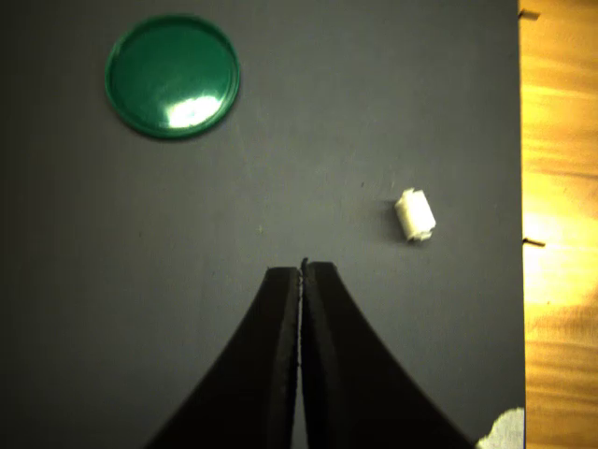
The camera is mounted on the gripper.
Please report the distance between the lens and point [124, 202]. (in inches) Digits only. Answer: 14.5
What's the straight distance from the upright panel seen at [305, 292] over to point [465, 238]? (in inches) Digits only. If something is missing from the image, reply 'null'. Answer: null
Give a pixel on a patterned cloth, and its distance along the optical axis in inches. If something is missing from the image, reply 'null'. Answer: null
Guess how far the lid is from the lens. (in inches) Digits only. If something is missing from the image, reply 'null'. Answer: 15.4
